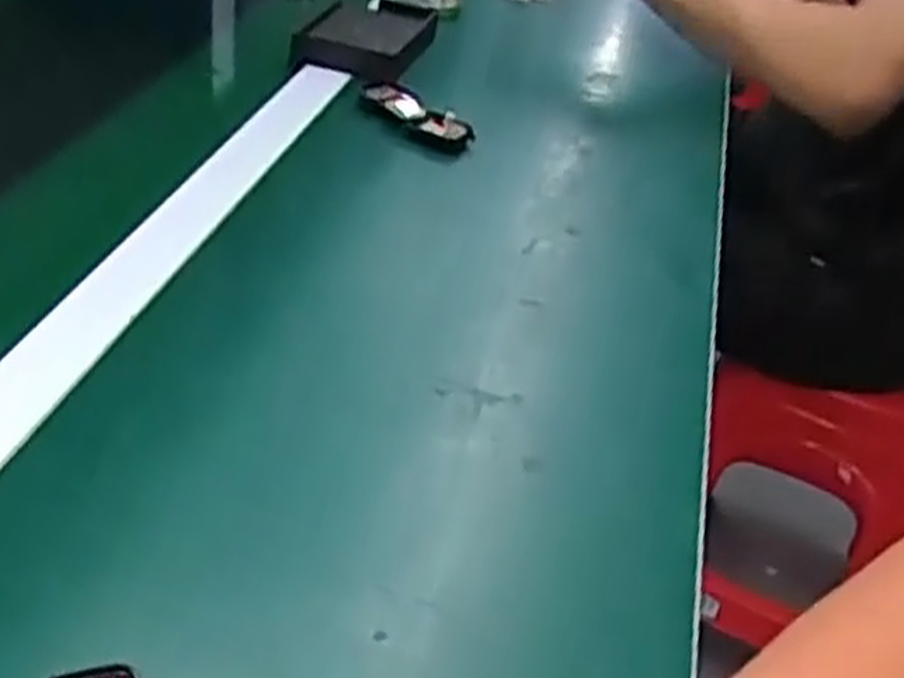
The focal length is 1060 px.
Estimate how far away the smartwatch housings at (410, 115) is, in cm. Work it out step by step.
Edges: (362, 88), (471, 143)
True size: about 9.3 cm
Size in the image = sqrt((471 - 362)^2 + (143 - 88)^2) = 122 px
Depth = focal length * true size / size in the image = 1060 * 9.3 / 122 = 80.8 cm
